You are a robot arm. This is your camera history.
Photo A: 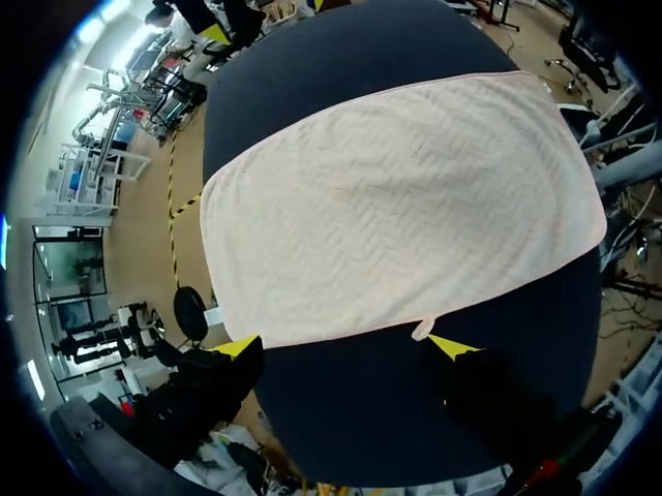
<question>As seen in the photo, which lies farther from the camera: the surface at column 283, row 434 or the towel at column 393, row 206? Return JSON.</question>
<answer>{"estimate": "surface at column 283, row 434"}</answer>
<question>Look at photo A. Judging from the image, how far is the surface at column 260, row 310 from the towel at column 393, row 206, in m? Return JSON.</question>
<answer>{"estimate_m": 0.251}</answer>
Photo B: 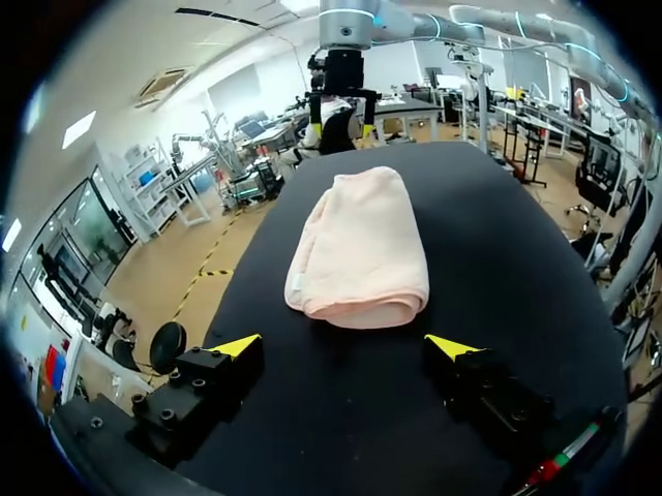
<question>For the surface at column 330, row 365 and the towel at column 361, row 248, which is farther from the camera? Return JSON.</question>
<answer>{"estimate": "towel at column 361, row 248"}</answer>
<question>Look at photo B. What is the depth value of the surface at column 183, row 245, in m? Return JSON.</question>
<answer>{"estimate_m": 2.157}</answer>
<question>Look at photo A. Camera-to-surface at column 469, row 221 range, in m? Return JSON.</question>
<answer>{"estimate_m": 0.240}</answer>
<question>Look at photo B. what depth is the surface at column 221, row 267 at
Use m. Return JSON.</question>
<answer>{"estimate_m": 1.647}</answer>
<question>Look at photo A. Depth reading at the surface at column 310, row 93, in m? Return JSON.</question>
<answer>{"estimate_m": 0.297}</answer>
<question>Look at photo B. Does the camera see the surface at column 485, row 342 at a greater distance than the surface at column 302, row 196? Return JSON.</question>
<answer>{"estimate": false}</answer>
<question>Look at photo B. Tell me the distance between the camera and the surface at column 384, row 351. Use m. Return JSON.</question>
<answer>{"estimate_m": 0.233}</answer>
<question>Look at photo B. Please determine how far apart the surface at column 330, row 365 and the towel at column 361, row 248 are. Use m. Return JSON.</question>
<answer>{"estimate_m": 0.171}</answer>
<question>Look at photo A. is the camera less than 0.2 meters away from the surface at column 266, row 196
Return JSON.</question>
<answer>{"estimate": false}</answer>
